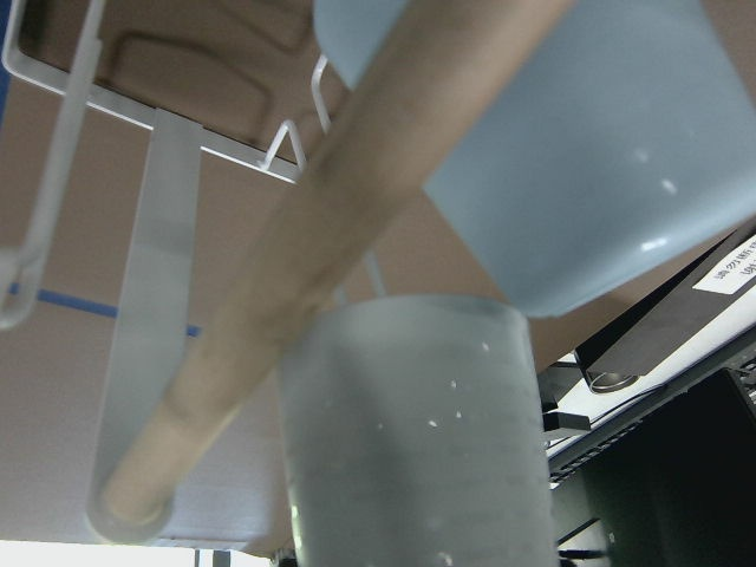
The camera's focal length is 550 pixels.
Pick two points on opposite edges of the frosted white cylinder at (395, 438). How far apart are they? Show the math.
Actual span ≈ 5.8 cm
Edge pixels: (284, 449), (542, 424)
Span in the image = √((542 - 284)² + (449 - 424)²) = 259 px
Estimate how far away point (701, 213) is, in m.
0.090
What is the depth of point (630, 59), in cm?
9.0
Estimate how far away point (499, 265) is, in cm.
11.0
